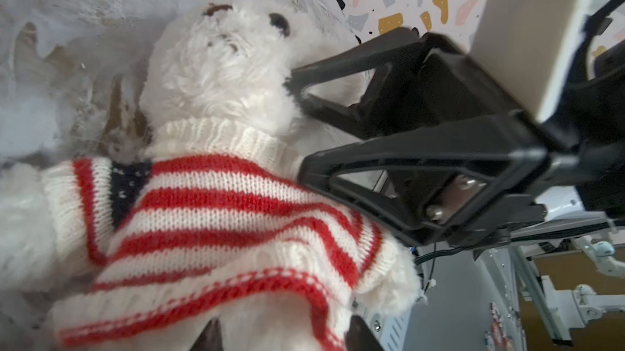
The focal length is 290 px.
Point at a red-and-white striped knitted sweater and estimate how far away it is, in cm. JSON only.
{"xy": [225, 233], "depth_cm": 11.4}
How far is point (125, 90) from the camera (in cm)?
19.4
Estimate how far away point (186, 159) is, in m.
0.122
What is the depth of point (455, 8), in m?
0.527
